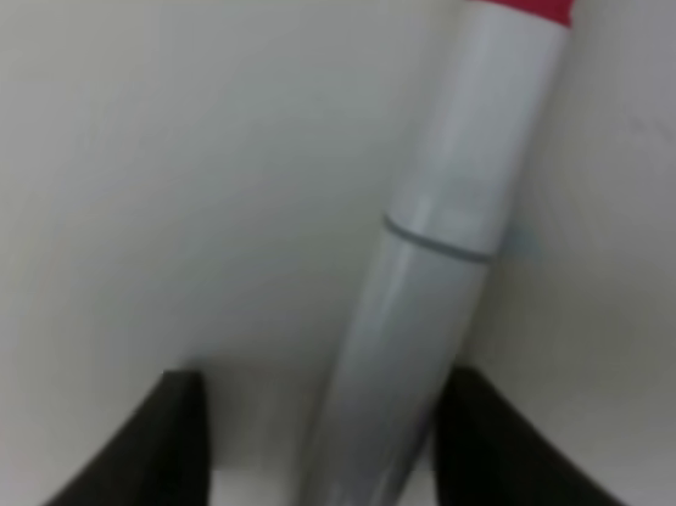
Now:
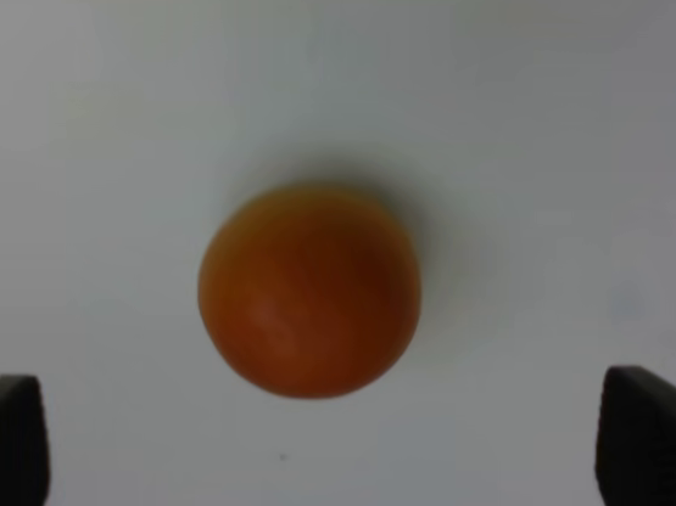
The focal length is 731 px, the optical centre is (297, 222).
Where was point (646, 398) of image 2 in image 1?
on the gripper
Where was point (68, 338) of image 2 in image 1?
out of view
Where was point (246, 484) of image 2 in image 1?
out of view
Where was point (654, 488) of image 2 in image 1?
on the gripper
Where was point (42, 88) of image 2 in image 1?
out of view
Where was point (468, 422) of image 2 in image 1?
out of view
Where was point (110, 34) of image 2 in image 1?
out of view
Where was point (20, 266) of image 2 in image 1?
out of view
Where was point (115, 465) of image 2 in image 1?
out of view
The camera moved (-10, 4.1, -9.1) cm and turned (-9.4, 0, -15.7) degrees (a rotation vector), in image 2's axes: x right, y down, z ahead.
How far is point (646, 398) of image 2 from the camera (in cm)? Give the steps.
Match in image 1: it moves with the camera, so can't triangulate
Depth ≈ 10.3 cm
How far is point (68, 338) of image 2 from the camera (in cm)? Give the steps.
Match in image 1: out of view, so can't triangulate
Depth ≈ 27.0 cm
